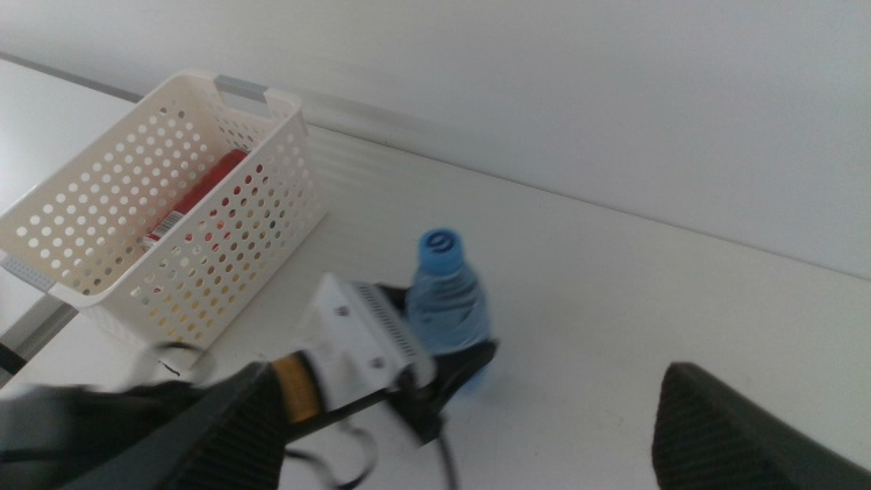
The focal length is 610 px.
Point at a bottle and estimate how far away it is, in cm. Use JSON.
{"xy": [445, 301], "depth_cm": 44.6}
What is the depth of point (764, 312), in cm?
52.9
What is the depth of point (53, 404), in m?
0.286
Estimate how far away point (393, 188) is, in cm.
70.3
